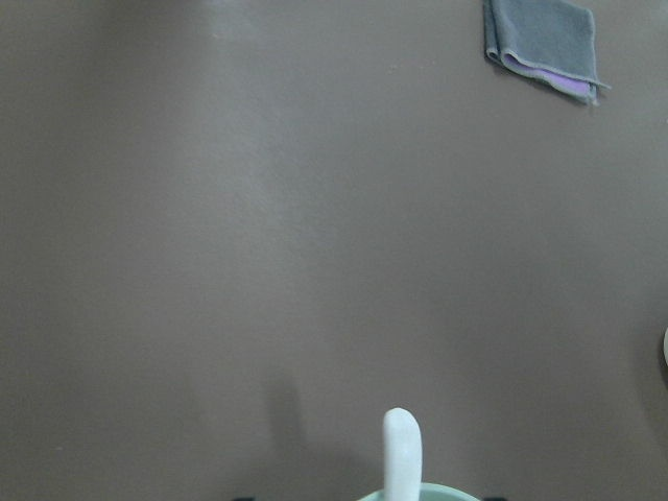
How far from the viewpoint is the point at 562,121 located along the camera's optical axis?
0.45 m

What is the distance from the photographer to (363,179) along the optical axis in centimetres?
35.1

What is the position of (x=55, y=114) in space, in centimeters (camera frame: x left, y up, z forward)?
(17.1, 8.6, 29.8)

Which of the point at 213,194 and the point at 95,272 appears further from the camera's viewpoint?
the point at 213,194

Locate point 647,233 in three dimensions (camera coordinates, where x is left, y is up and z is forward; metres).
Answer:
(-0.275, 0.018, 0.425)

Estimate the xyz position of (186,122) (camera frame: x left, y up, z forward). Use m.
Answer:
(0.099, 0.087, 0.324)

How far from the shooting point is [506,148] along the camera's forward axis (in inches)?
16.21

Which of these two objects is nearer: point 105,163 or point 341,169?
point 105,163

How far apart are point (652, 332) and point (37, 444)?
419 millimetres

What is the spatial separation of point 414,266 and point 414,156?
95 mm

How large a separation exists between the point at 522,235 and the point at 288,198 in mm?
186

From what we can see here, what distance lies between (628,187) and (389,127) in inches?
9.37

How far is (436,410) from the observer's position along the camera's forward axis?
29.6 centimetres

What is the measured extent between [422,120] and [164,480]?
0.31 m

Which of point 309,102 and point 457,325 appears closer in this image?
point 457,325

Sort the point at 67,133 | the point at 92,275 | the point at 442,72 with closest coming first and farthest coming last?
1. the point at 92,275
2. the point at 67,133
3. the point at 442,72

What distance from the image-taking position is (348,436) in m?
0.27

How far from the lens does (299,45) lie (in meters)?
0.39

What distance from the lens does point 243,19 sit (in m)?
0.38

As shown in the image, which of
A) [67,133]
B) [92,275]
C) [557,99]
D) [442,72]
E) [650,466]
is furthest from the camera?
[557,99]

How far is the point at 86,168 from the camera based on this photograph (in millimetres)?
290

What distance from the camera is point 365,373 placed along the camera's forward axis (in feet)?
0.96

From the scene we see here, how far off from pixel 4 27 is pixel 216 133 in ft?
0.49
